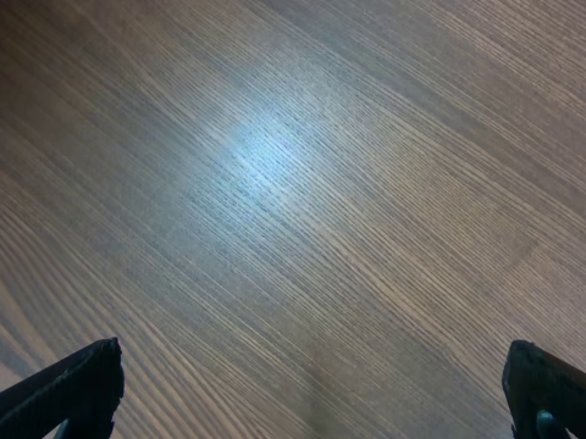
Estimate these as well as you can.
Depth to the soft pale glare seen at (267, 151), please. In cm, please. Reply in plain English. From the viewpoint of this photo, the soft pale glare seen at (267, 151) is 29.1 centimeters away.
Tell which is farther away: point (89, 59) or point (403, 240). Reply in plain English. Of the two, point (89, 59) and point (403, 240), the farther is point (89, 59).
Checking: how far is point (383, 215) from my camera right now? In cm, please. Reply in plain English. From the lens, point (383, 215) is about 27.7 centimeters away.
What's the range from the camera to point (177, 226)? In cm, please. Reply in plain English. The distance between the lens and point (177, 226) is 29.3 centimeters.
What depth does the camera see point (175, 243) at? In cm, please. Reply in plain English. From where the picture was taken, point (175, 243) is about 29.1 centimeters away.
Tell me how far it is between point (89, 59) and the soft pale glare seen at (267, 151). In cm, please. Reply in plain English. The distance of point (89, 59) from the soft pale glare seen at (267, 151) is about 16.1 centimeters.
Please report the distance between the lens and point (547, 155). In cm, please. Reply in plain English. In camera coordinates, point (547, 155) has a depth of 26.8 centimeters.
How far does the camera sit from point (421, 370)? In cm, please. Reply in plain English. Judging by eye, point (421, 370) is 26.3 centimeters from the camera.
